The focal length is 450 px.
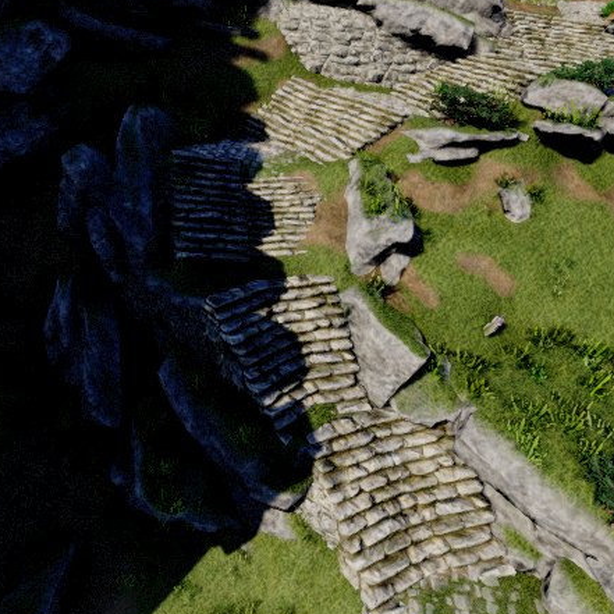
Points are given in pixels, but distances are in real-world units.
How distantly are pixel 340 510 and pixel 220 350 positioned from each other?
184 inches

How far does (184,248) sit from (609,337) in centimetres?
1242

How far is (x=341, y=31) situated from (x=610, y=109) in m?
10.3

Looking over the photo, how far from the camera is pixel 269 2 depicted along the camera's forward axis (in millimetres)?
17556

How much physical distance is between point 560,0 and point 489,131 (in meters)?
15.7

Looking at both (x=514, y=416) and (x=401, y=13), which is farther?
(x=401, y=13)

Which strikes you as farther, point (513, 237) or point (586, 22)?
point (586, 22)

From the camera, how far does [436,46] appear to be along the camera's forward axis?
18.4 metres

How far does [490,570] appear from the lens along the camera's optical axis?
1095 cm

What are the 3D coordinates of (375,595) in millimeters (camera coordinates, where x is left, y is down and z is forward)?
(-1372, 6000, 10002)

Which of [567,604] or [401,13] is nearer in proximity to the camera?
[567,604]

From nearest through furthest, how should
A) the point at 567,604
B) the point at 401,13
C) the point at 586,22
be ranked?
1. the point at 567,604
2. the point at 401,13
3. the point at 586,22

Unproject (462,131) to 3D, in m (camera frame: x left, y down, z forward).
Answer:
(-4.86, -5.58, 14.13)

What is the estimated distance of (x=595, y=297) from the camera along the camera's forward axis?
1397 centimetres

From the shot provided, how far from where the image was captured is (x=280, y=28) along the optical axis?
59.1ft

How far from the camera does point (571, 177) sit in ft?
49.8

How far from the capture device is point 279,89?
17734 mm

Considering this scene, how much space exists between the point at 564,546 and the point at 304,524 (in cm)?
571

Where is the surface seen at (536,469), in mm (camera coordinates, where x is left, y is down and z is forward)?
(-4936, 3488, 10464)

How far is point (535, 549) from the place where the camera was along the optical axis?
11062 millimetres

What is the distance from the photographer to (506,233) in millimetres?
14310

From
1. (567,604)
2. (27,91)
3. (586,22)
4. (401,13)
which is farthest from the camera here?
(586,22)

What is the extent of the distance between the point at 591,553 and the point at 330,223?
990 centimetres
